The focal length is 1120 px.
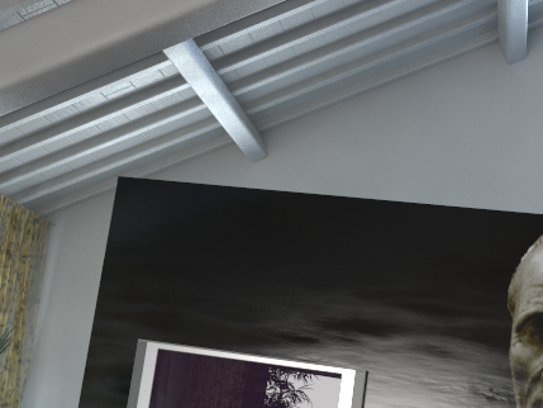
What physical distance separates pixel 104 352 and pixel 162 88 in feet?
5.86

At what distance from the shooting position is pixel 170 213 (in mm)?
6742

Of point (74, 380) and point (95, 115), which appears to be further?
point (74, 380)

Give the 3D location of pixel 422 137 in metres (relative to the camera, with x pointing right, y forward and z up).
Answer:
(1.09, 8.28, 0.49)

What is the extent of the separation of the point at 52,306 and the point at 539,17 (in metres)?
4.20

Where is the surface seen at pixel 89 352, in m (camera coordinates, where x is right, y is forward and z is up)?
(-1.09, 6.63, -0.89)

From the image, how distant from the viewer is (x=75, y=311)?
849 cm

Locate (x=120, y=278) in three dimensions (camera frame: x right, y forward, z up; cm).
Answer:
(-91, 671, -45)

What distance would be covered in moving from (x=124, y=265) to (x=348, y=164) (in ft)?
7.46

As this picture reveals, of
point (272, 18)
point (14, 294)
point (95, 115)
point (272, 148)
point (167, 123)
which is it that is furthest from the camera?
point (14, 294)

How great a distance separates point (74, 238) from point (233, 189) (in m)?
2.37

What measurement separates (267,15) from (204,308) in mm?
1795

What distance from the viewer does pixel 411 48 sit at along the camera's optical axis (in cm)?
793

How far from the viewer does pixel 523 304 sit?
20.4ft

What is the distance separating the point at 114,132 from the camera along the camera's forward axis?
7.74 meters

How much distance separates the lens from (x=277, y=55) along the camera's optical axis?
7.45 metres

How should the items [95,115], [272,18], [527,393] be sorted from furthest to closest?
[95,115]
[272,18]
[527,393]

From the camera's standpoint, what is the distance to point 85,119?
7.33 meters

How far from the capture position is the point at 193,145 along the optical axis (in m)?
8.48

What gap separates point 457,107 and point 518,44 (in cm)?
63

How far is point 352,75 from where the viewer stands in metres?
8.20

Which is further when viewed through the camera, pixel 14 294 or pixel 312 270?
pixel 14 294

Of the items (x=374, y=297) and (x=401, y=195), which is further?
(x=401, y=195)
